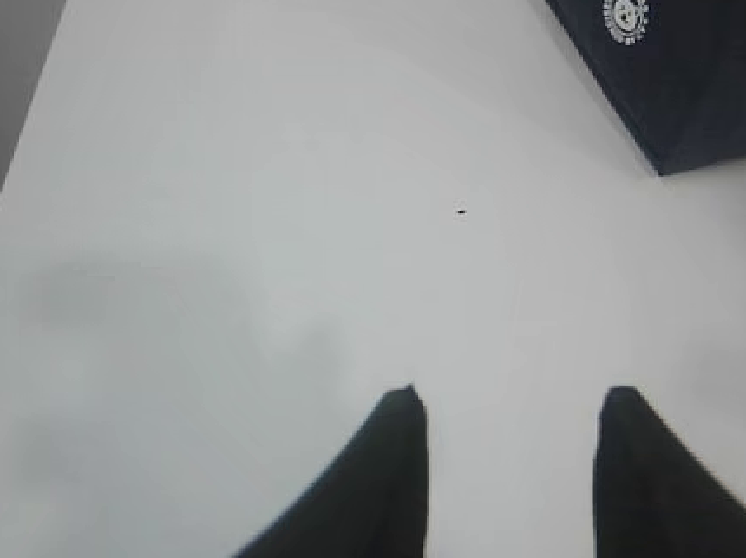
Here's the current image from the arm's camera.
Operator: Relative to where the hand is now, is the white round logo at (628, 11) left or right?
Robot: Right.
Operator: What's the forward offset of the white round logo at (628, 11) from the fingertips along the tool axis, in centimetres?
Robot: 36.0 cm.
